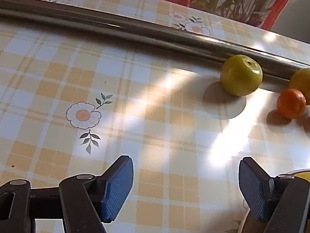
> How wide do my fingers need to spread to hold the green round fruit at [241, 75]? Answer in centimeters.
4.5 cm.
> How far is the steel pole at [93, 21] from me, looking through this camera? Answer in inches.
13.0 in.
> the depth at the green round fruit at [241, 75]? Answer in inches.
12.5 in.
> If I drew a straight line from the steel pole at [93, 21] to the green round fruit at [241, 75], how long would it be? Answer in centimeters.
17.6 cm.
